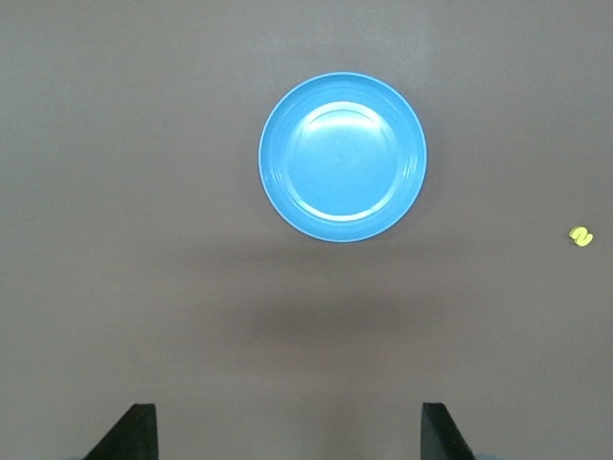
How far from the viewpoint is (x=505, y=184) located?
545 millimetres

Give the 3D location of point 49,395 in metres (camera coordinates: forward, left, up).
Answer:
(0.642, 0.369, -0.238)

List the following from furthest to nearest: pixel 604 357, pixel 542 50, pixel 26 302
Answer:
pixel 26 302 → pixel 604 357 → pixel 542 50

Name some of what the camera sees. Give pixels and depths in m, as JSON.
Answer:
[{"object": "blue plate", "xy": [343, 154], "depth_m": 0.546}]

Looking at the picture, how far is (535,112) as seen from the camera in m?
0.53

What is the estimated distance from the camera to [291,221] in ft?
1.80

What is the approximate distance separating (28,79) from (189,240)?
10.78 inches

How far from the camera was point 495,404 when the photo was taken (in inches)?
23.63

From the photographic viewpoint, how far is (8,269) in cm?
61.0

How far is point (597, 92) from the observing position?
517 millimetres

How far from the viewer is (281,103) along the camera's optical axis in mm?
522

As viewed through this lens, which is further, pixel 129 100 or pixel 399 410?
pixel 399 410

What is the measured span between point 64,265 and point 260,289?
0.867 feet

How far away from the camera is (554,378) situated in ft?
1.93

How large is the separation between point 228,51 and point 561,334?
552 mm

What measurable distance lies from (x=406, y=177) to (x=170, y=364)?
1.326ft

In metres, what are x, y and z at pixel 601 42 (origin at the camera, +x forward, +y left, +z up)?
(0.506, -0.338, 0.214)

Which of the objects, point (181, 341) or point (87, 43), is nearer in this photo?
point (87, 43)
